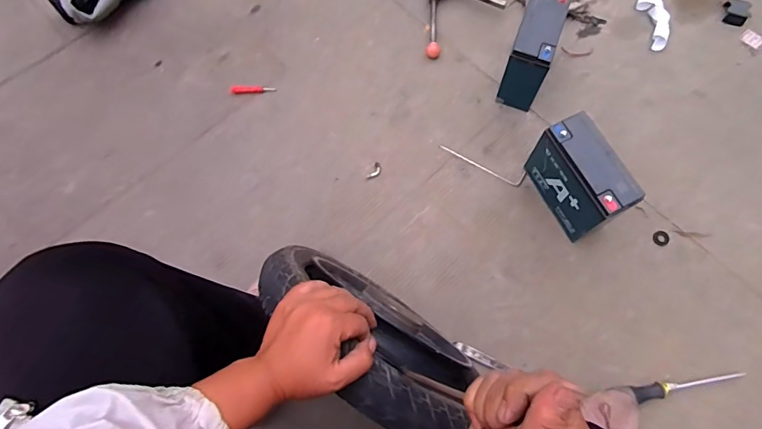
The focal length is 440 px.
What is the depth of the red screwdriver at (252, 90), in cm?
93.1
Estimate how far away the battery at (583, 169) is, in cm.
78.7
